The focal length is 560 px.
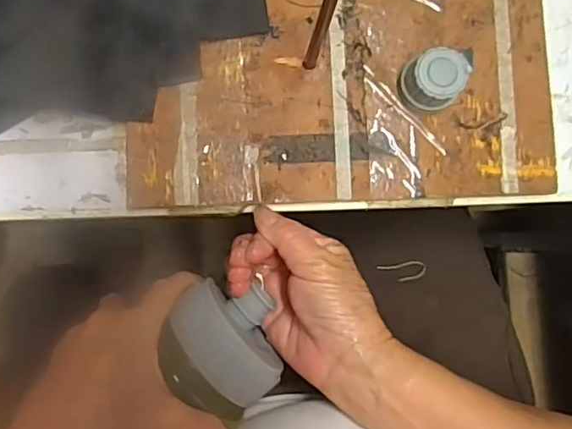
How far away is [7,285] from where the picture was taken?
1.085 metres

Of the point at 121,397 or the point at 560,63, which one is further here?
the point at 560,63

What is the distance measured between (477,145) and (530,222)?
659mm

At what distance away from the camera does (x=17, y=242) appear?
3.532 ft

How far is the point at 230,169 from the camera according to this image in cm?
35.3

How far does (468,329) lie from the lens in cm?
41.3

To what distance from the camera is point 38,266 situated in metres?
1.096

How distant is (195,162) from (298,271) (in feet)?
0.305

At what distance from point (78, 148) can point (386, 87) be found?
205mm

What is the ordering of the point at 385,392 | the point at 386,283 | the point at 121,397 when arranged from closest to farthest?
1. the point at 121,397
2. the point at 385,392
3. the point at 386,283

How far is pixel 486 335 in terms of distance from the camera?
419 mm

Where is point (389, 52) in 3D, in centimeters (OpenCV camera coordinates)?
(6.5, -10.6, 36.5)

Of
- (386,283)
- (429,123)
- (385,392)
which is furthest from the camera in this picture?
(386,283)

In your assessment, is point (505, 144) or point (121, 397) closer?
point (121, 397)

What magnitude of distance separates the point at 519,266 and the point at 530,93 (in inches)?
26.16

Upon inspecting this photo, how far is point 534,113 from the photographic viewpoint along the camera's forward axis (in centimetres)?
37.2

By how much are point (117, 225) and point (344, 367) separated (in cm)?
86.9

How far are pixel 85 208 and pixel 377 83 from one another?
206 mm

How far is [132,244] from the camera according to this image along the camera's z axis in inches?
43.73

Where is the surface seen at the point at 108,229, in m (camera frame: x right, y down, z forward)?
(-0.364, 0.029, 1.105)

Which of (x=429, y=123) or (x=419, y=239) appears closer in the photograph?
(x=429, y=123)

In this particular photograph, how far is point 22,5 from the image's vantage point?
1.082 feet

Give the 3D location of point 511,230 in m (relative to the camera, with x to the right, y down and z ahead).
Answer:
(0.369, 0.023, 0.981)
